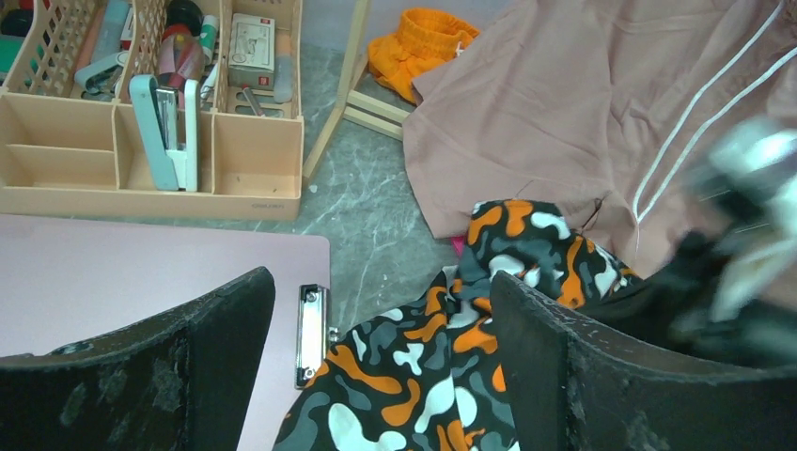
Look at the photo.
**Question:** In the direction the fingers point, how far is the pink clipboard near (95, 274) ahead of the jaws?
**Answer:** 4.4 in

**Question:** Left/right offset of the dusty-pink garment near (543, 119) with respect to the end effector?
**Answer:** 7.0 in to the right

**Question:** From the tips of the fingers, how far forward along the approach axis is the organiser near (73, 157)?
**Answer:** 7.5 in

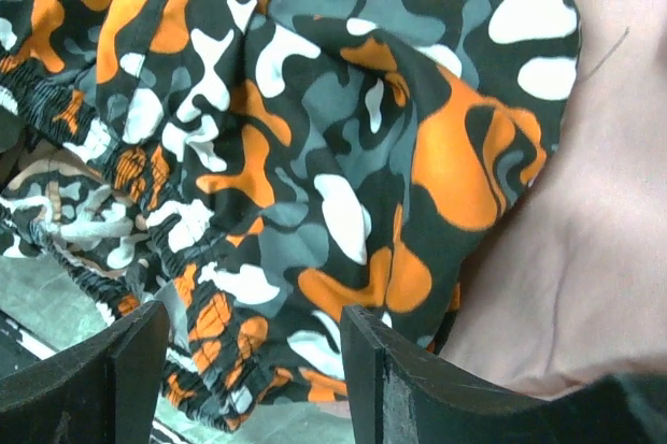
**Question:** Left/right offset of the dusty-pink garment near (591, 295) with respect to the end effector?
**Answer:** 4.1 in to the right

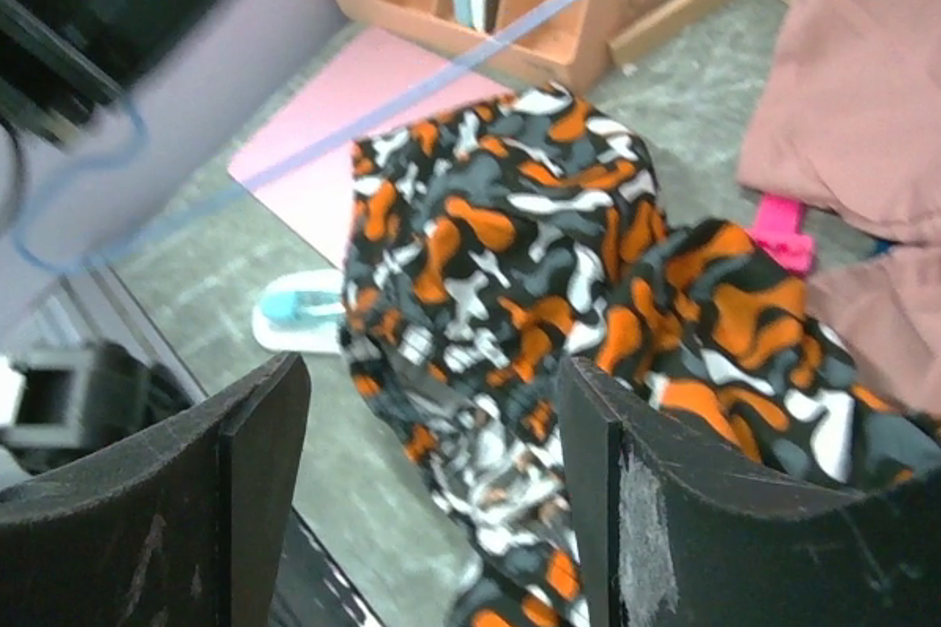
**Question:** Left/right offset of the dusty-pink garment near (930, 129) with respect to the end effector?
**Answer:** 11.0 in to the right

